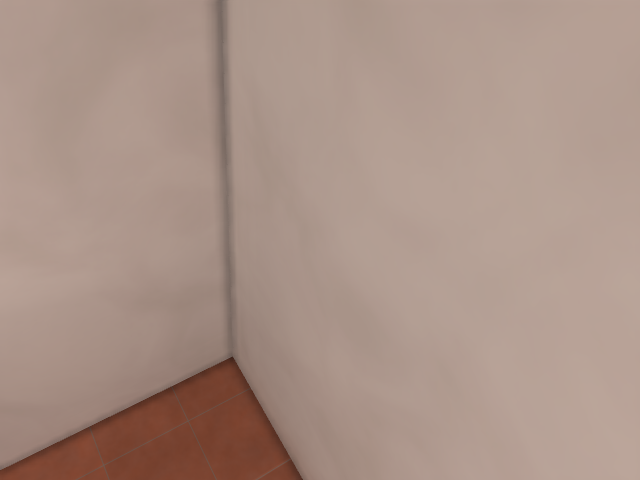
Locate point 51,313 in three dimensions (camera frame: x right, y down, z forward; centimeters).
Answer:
(-67.7, 18.5, 133.4)

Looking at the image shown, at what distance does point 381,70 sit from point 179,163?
2.246 ft

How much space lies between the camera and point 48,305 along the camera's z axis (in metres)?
1.308

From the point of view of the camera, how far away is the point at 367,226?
82.7 cm

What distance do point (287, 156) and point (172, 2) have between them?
33.7cm

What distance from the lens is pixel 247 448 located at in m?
1.855

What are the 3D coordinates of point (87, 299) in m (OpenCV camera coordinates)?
(-0.602, 0.154, 1.372)

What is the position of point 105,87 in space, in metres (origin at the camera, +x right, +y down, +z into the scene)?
(-0.399, -0.283, 0.984)

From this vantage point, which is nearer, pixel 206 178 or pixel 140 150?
pixel 140 150

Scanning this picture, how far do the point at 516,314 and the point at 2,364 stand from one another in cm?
131.4

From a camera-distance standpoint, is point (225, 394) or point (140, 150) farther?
point (225, 394)

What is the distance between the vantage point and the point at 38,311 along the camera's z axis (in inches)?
51.33

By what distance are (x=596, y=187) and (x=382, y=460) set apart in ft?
2.772

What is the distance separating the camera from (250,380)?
195.6 centimetres

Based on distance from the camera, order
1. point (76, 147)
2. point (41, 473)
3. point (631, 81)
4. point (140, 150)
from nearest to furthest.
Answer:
point (631, 81) < point (76, 147) < point (140, 150) < point (41, 473)

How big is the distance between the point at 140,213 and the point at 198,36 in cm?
45.2

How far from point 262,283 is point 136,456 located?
2.869 feet

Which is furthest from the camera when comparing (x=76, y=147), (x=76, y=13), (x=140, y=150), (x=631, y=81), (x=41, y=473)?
(x=41, y=473)

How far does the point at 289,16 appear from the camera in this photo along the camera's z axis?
80.1 centimetres

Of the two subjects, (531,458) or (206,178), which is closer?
(531,458)

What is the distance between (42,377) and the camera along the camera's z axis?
4.922ft

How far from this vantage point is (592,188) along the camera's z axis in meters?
0.469

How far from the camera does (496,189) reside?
56.7cm
